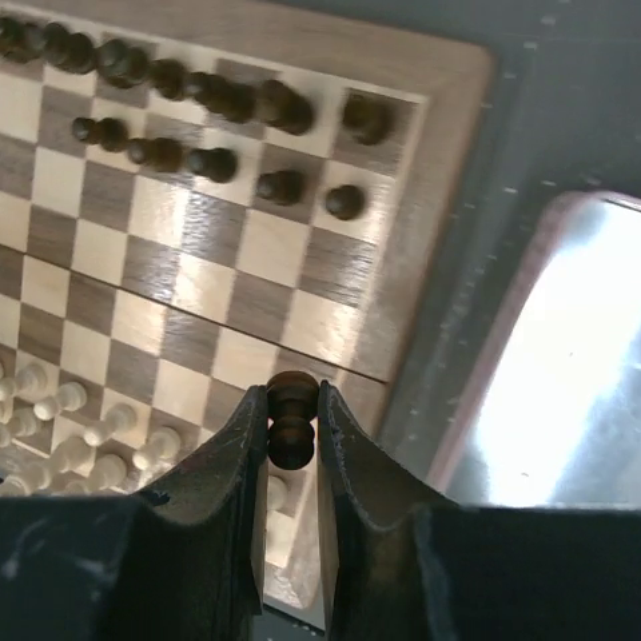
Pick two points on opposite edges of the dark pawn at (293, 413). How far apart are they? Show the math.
Actual span ≈ 2.7 cm
Edge pixels: (293, 371), (293, 469)
Apparent span = 469 − 371 = 98 px
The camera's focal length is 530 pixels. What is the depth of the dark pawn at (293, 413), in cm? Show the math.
Depth = focal length × actual span ÷ apparent span = 530 × 2.7 ÷ 98 = 14.6 cm
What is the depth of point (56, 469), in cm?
28.8
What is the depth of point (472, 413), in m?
0.250
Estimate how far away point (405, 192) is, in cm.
22.0
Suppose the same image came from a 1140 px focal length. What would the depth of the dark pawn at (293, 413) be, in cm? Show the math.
Depth = focal length × actual span ÷ apparent span = 1140 × 2.7 ÷ 98 = 31.4 cm
